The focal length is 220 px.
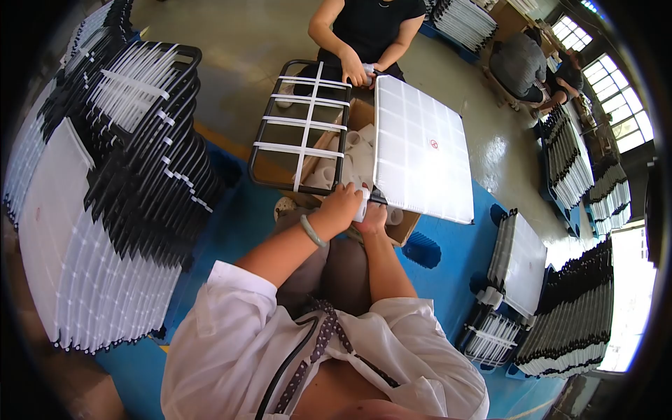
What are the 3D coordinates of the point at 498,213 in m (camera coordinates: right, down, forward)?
(0.966, -0.002, 0.981)

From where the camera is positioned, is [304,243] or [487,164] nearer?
[304,243]

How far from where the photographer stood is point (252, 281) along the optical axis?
295 millimetres

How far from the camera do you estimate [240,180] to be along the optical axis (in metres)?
0.833

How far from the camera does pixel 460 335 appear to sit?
0.832 m

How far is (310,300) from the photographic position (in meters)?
0.431

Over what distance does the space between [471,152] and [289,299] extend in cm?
143.5

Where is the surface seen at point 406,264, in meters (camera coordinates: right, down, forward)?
(0.305, 0.210, 0.845)

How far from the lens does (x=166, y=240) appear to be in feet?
1.755

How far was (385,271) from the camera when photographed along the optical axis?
452 millimetres

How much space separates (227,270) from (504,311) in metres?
1.423

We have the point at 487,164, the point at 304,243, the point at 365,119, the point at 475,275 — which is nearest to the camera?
the point at 304,243

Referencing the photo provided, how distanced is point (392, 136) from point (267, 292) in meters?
0.567

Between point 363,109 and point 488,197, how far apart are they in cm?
87.9

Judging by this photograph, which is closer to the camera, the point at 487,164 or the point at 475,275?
the point at 475,275

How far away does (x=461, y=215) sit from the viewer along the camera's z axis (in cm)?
67.7

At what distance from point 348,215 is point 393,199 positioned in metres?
0.209

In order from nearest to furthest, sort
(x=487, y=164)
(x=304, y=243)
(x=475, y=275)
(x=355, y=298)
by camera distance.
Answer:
(x=304, y=243)
(x=355, y=298)
(x=475, y=275)
(x=487, y=164)

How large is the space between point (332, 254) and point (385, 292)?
5.74 inches

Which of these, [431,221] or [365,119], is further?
[431,221]

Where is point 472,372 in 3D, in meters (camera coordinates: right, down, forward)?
(0.178, 0.204, 0.174)

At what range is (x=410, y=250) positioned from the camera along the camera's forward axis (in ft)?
3.215

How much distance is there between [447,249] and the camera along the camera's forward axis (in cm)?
90.1
